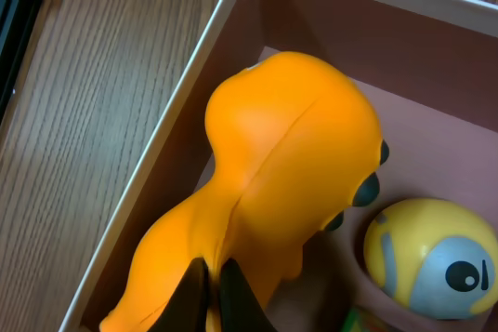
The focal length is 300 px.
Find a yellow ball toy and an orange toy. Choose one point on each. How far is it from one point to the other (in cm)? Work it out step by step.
Yellow ball toy: pixel (435, 254), depth ≈ 12.9 cm
Orange toy: pixel (293, 128), depth ≈ 9.2 cm
Offset in the image plane ≈ 8.7 cm
Depth offset = 12.9 - 9.2 = 3.7 cm
Distance = √(offset in the image plane² + depth offset²) = √(8.7² + 3.7²) = 9.5 cm
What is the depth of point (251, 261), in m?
0.096
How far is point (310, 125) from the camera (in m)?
0.093
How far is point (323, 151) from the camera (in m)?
0.094
